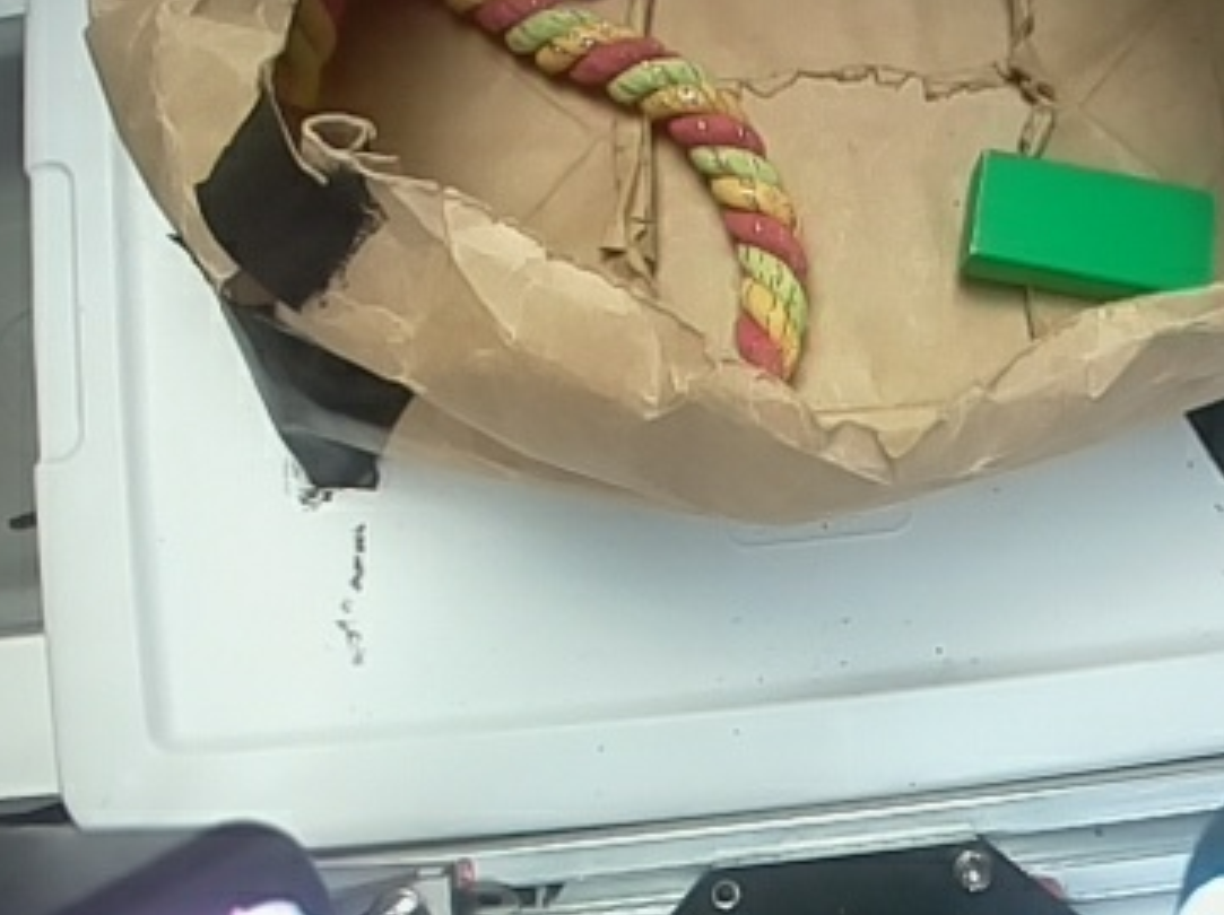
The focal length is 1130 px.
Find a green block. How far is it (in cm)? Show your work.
Location: (1090, 225)
Endpoints: (967, 212), (1215, 254)
Span in the image = √((1215 - 967)² + (254 - 212)²) = 252 px
Real span ≈ 6.4 cm
Distance from the camera = focal length · real span / span in the image = 1130 · 6.4 / 252 = 28.7 cm
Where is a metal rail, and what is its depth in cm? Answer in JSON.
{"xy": [1120, 808], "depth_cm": 28.1}
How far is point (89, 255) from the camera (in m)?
0.301
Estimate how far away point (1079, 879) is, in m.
0.279
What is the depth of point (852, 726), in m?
0.285
